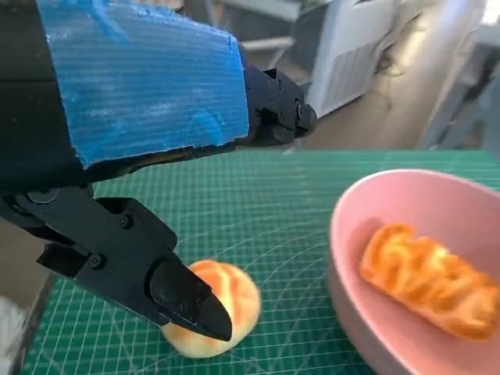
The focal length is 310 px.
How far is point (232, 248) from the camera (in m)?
0.319
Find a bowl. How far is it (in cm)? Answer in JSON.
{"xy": [450, 208], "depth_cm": 28.3}
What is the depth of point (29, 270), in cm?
27.9
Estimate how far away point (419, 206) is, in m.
0.290
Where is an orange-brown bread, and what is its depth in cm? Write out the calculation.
Pixel: (438, 285)
Endpoints: (415, 312), (452, 254)
Size in pixels = √((452 − 415)² + (312 − 254)²) = 69 px
Actual size ≈ 5.5 cm
Depth = focal length × actual size / size in pixels = 310 × 5.5 / 69 = 24.7 cm
